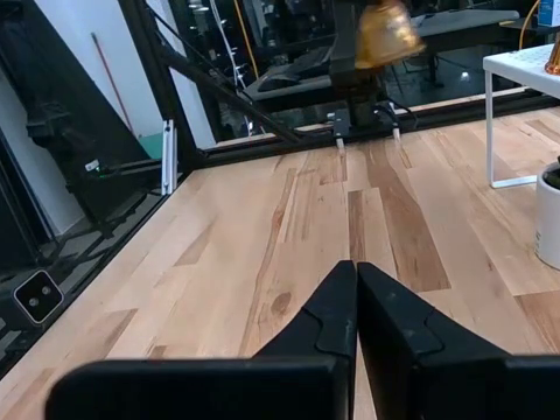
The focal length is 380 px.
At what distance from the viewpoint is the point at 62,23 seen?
10.570 ft

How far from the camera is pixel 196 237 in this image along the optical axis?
53.1cm

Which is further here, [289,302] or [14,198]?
[14,198]

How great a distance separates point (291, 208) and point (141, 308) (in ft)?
0.76

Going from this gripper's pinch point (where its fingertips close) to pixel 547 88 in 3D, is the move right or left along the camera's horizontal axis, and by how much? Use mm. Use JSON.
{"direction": "right", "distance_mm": 186}

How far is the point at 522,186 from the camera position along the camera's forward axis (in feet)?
1.43

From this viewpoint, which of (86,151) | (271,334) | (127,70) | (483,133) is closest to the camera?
(271,334)

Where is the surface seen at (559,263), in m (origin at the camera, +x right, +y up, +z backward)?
(0.240, -0.046, -0.297)

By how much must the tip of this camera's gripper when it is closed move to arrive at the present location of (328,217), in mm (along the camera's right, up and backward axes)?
(41, 9, -379)

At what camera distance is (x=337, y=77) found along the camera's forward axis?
675 mm

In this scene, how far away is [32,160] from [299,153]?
8.693 ft

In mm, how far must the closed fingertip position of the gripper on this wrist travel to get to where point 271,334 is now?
239

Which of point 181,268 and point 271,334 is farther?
point 181,268

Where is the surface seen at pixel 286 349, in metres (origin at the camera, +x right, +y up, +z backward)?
(0.001, -0.022, -0.059)

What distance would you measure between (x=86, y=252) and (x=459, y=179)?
0.52m

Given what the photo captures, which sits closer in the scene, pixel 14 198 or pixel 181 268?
pixel 181 268

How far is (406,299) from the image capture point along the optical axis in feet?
0.25

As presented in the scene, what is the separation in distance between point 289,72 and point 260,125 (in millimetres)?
470

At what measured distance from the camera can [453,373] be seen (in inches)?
1.72

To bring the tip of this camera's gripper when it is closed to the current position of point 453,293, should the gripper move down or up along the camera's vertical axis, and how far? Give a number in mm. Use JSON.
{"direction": "down", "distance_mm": 53}

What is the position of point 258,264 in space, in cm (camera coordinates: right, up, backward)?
(-2.3, -6.2, -43.3)

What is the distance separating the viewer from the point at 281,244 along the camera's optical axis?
0.46 meters

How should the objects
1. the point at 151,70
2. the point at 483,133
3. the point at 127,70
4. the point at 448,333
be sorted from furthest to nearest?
the point at 127,70 > the point at 151,70 > the point at 483,133 > the point at 448,333

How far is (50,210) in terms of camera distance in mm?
2860

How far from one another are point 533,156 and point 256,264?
1.352 ft

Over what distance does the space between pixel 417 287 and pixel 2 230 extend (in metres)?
2.86

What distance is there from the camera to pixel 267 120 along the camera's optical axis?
764 millimetres
